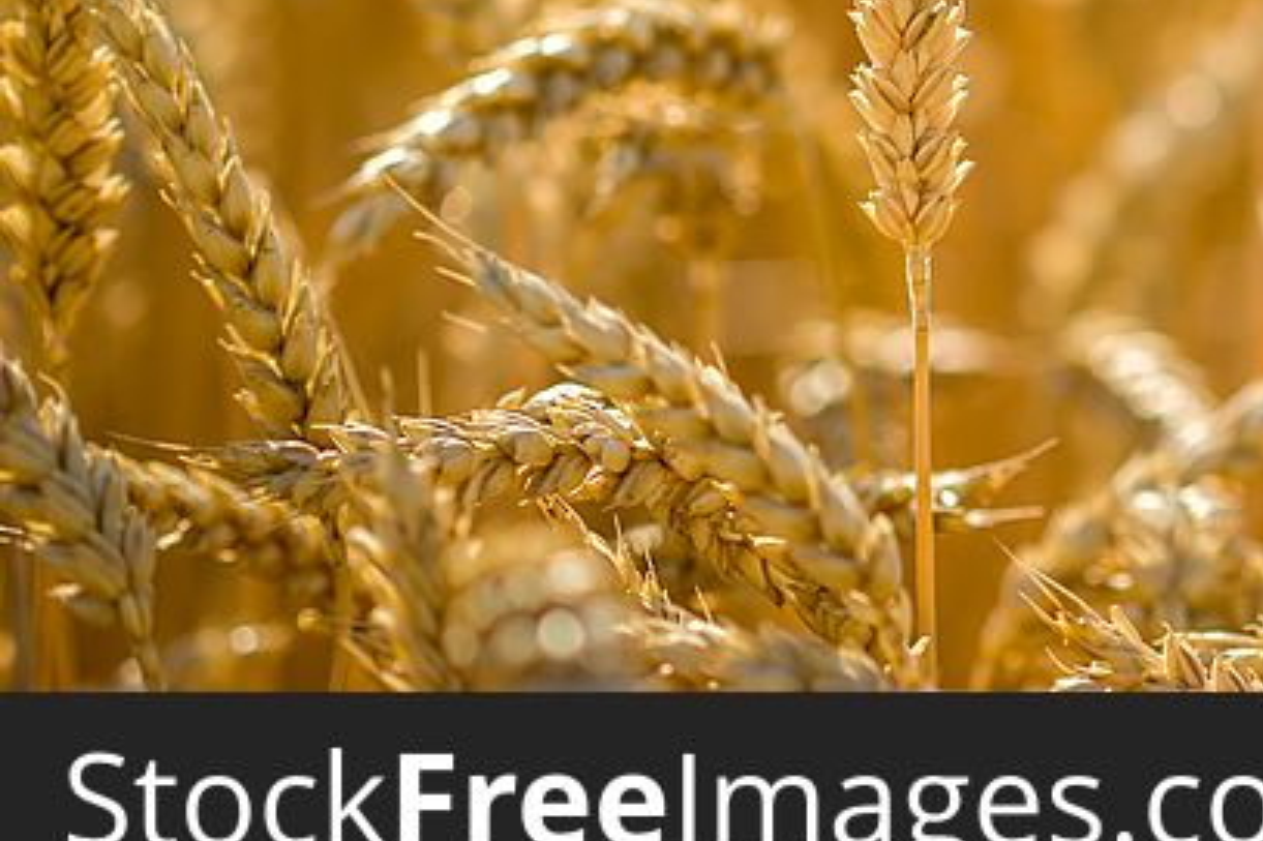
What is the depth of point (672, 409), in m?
1.372
